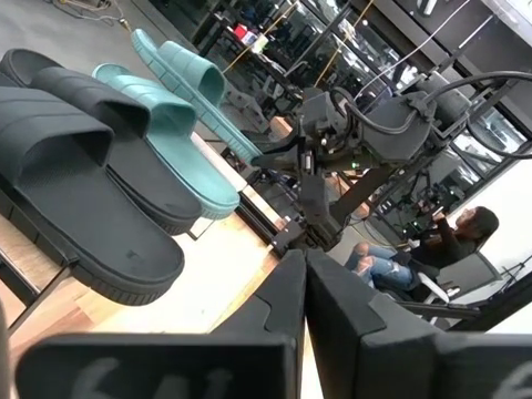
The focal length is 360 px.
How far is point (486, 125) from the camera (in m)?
4.47
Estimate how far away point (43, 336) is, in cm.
35.4
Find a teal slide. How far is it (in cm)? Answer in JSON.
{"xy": [172, 110], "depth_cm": 43.8}
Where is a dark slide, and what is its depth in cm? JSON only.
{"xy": [53, 197], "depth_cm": 25.9}
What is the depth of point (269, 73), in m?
4.54
